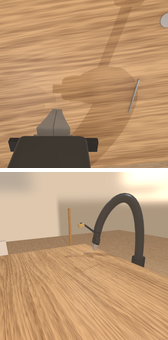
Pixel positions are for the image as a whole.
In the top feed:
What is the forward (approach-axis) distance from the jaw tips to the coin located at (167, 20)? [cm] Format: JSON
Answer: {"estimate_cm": 7.4}
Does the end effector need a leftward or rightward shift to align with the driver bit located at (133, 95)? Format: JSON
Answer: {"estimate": "right"}
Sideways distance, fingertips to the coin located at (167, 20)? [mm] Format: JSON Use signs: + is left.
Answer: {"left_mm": -162}
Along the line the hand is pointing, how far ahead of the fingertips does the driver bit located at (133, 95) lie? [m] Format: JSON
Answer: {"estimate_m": 0.052}
